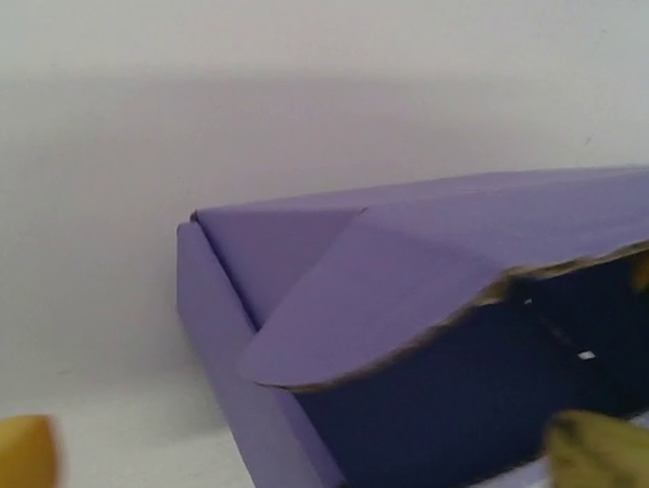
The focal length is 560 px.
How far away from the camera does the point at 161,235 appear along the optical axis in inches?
8.00

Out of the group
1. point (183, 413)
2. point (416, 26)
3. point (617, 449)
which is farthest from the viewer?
point (416, 26)

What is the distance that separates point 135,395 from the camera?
183mm

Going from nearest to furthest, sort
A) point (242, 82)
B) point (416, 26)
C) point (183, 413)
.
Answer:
point (183, 413) → point (242, 82) → point (416, 26)

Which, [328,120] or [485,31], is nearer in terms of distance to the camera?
[328,120]

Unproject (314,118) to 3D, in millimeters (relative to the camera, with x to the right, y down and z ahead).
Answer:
(-5, -57, 249)

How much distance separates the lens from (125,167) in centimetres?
20.5

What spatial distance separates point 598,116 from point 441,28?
0.375 feet

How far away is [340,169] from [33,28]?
0.445 ft

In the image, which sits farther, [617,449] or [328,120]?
[328,120]

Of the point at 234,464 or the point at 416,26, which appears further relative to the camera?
the point at 416,26

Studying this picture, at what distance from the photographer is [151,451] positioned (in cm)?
18.0

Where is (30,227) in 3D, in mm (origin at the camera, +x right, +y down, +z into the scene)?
(-101, -6, 184)

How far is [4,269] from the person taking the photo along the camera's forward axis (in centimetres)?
17.7

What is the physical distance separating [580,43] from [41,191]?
329 mm

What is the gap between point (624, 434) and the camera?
83 mm

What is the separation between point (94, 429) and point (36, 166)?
0.093 m

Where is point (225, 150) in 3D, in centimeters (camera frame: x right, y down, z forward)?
(-4.1, -3.8, 22.5)

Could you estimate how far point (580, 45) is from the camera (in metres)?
0.355

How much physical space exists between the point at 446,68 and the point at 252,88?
11.4cm

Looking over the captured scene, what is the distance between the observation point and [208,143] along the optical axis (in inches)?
8.78

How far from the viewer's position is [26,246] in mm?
182

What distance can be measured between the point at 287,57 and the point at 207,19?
40 millimetres
